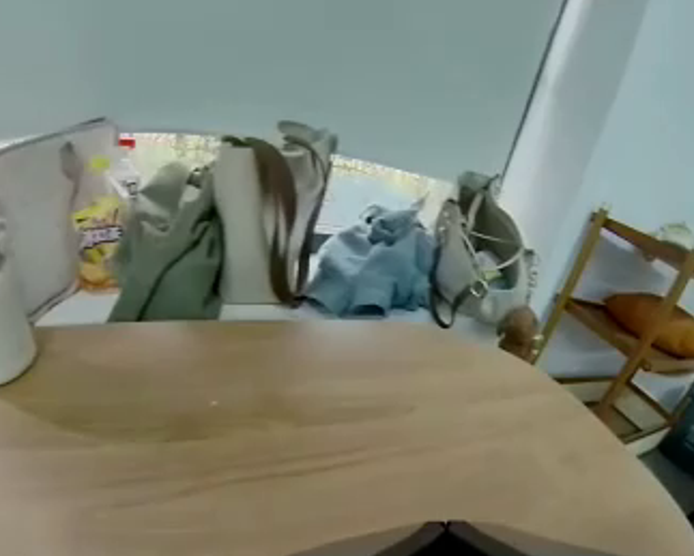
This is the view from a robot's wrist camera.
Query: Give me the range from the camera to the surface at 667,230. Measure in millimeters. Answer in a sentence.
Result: Seen from the camera, the surface at 667,230 lies at a depth of 577mm.
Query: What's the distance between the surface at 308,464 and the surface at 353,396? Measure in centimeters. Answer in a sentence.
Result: The straight-line distance between the surface at 308,464 and the surface at 353,396 is 8.3cm.
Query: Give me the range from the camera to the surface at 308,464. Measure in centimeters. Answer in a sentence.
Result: In this image, the depth of the surface at 308,464 is roughly 20.0cm.
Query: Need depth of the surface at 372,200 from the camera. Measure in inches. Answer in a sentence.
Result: From where the picture was taken, the surface at 372,200 is about 28.0in away.
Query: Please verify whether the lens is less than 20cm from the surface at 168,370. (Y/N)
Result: N
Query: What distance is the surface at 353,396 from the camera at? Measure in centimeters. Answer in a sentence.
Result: Along the camera's viewing axis, the surface at 353,396 is 27.2cm out.
